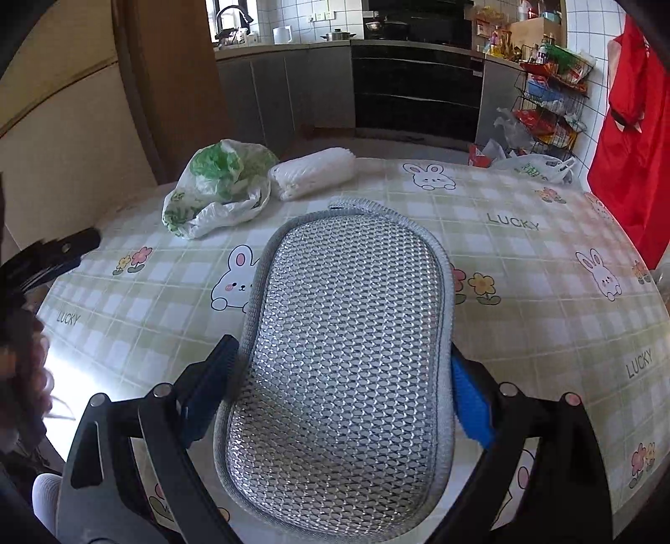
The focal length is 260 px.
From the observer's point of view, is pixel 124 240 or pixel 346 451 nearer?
pixel 346 451

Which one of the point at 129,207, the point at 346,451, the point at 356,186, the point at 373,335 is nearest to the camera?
the point at 346,451

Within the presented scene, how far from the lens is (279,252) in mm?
130

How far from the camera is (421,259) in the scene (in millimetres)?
118

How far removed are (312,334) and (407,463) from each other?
0.064 m

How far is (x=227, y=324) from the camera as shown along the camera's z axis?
8.83 inches

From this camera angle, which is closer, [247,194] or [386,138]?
[247,194]

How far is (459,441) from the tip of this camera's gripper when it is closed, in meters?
0.126

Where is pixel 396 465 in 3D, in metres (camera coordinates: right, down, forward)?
(0.021, 0.070, 0.070)

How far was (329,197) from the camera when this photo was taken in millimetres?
354

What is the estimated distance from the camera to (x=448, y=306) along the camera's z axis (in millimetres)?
104

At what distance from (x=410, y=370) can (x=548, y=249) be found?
314 mm

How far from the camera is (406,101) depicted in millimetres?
1508

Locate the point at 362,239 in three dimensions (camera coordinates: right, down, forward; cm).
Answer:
(1.4, -1.5, 12.9)

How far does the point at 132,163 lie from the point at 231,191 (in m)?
0.522

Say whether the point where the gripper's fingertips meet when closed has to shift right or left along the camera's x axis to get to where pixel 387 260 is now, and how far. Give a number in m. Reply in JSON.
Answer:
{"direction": "right", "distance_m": 0.023}

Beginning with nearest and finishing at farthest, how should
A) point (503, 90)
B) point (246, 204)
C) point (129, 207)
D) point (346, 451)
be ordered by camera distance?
1. point (346, 451)
2. point (246, 204)
3. point (129, 207)
4. point (503, 90)

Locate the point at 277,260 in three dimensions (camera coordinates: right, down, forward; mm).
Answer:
(-29, -4, 127)

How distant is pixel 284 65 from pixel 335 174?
55.24 inches

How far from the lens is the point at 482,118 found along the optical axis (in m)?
1.354

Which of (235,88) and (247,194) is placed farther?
(235,88)

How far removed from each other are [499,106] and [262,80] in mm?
1508

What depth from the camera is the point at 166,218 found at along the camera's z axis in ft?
0.936

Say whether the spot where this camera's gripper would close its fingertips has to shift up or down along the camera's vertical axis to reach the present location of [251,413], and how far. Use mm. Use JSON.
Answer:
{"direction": "down", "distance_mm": 21}

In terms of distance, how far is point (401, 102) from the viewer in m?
1.524

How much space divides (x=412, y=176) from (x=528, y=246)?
0.212 m

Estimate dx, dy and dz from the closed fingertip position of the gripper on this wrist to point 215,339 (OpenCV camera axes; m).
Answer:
(-0.112, 0.030, 0.084)
